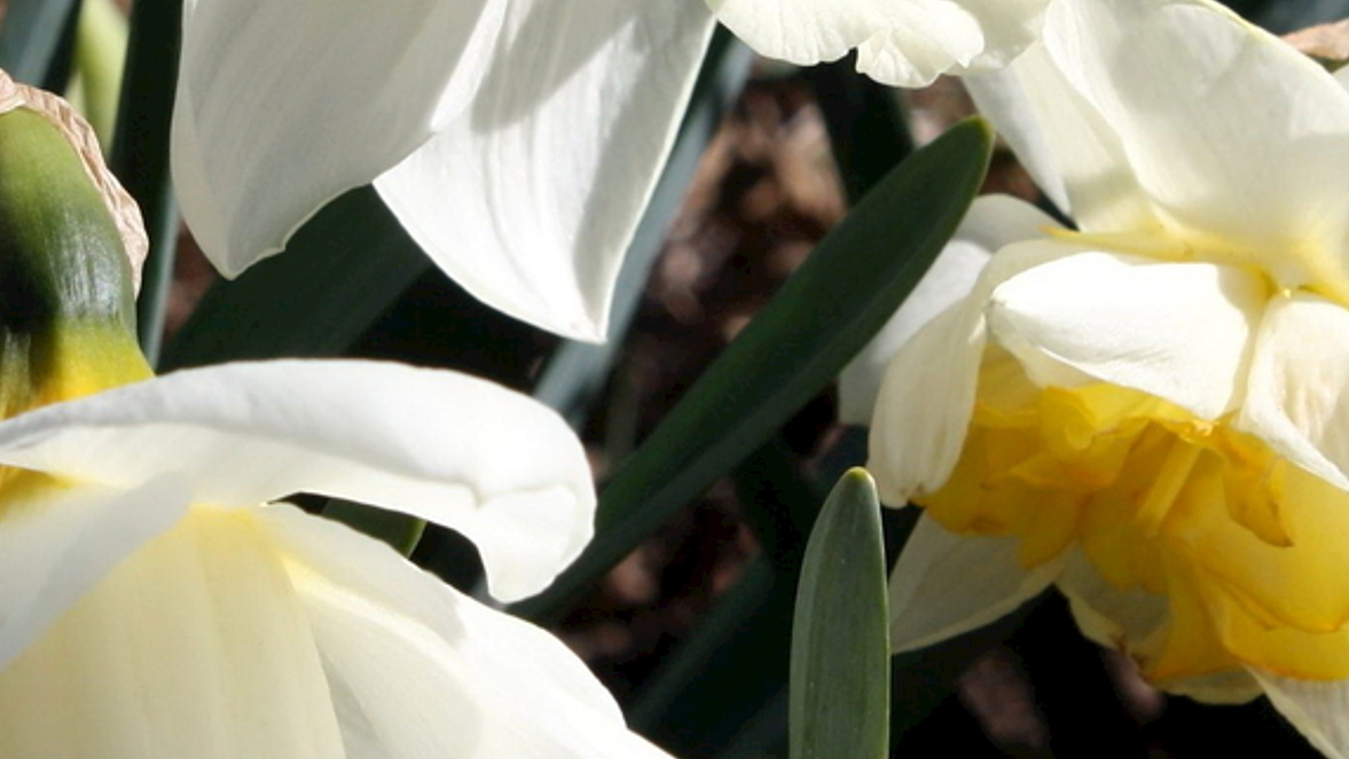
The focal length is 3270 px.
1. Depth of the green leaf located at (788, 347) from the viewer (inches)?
9.0 in or so.
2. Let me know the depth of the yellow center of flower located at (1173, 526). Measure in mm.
Around 225 mm.
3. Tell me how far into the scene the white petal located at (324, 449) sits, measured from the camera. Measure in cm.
Maybe 16.8 cm.
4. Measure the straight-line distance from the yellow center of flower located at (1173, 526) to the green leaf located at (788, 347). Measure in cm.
~2.9 cm
